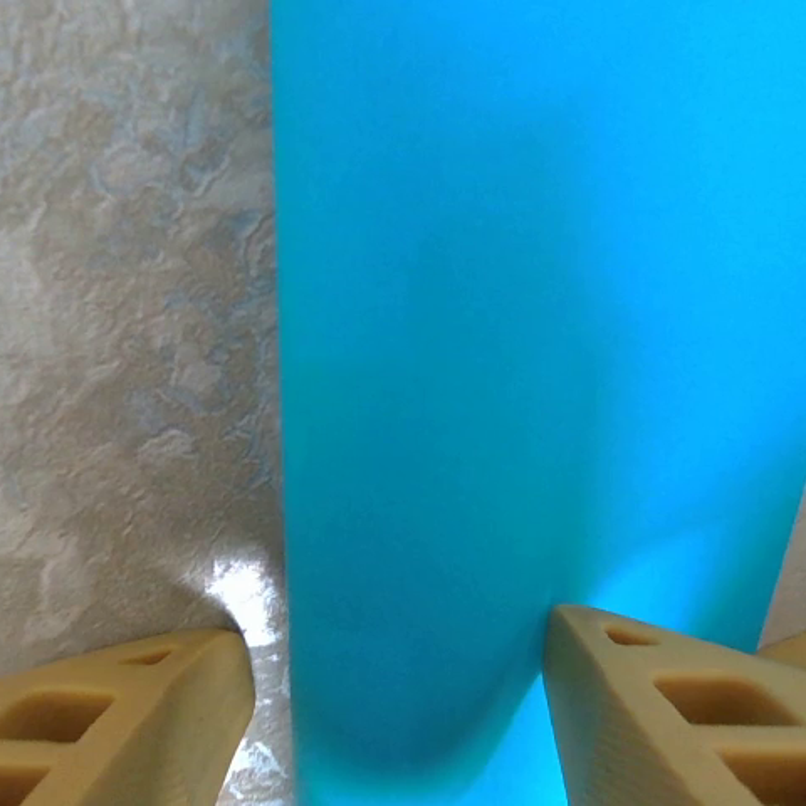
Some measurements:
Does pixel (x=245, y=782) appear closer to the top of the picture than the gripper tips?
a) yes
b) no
b)
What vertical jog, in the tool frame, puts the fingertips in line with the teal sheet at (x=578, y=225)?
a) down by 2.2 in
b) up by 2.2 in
b)
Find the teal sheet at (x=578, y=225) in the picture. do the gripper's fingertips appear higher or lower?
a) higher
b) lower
b)
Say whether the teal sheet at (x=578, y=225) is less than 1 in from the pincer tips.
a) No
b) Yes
a)
